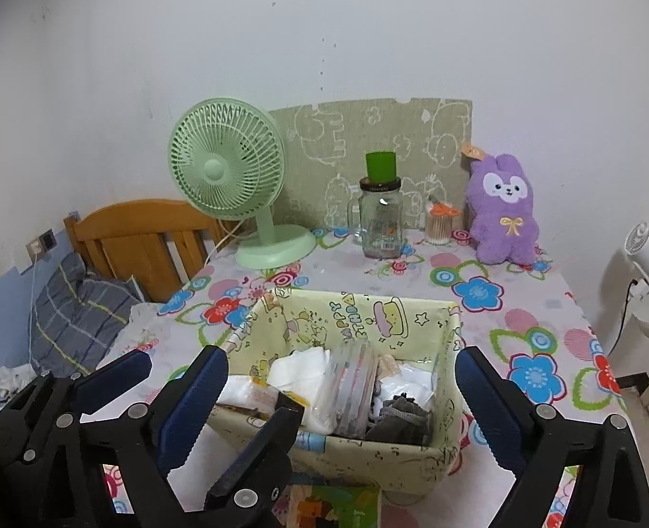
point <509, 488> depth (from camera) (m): 0.16
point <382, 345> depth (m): 0.29
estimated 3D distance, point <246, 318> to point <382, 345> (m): 0.14
